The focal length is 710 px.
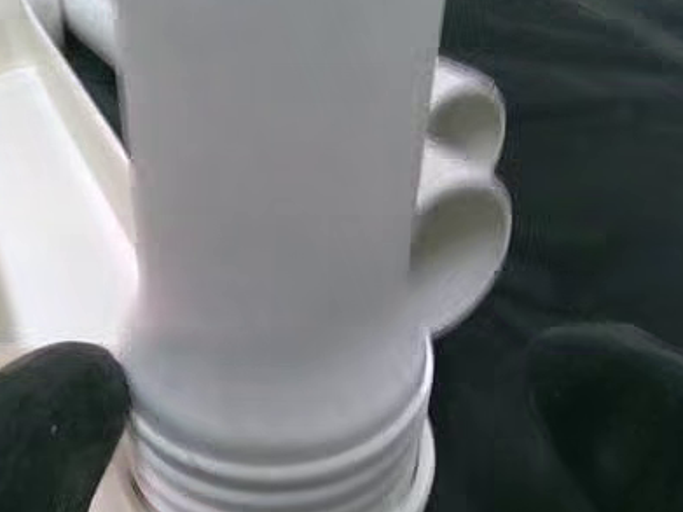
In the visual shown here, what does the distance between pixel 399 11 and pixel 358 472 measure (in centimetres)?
5.9

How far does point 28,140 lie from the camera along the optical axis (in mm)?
273

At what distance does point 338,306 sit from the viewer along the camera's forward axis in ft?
0.282

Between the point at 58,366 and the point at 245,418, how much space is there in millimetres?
24

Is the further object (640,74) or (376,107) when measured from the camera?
(640,74)

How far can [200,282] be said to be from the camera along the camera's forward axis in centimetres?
8.3

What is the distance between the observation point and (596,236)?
229 mm

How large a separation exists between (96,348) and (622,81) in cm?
30.5

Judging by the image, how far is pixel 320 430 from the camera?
0.298 ft

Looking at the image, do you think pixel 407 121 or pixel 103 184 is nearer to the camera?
pixel 407 121

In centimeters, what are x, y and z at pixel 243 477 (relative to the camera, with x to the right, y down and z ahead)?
(-1.3, 2.9, 9.0)

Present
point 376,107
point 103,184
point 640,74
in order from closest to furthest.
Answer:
point 376,107, point 103,184, point 640,74

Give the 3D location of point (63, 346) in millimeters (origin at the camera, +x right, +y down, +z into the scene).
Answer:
(-35, 11, 86)

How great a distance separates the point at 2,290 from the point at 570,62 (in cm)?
27.8

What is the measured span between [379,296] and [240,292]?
1.8 centimetres

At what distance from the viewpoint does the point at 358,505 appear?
102 mm

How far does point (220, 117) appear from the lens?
0.073 m

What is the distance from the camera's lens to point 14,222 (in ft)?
0.740

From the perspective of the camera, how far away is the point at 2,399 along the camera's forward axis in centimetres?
7.0

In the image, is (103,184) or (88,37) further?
(88,37)

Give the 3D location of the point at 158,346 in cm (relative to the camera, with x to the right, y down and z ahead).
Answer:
(-2.4, 1.2, 9.1)

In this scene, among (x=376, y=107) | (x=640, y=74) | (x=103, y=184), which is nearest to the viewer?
(x=376, y=107)

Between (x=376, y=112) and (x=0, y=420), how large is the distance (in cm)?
4.9
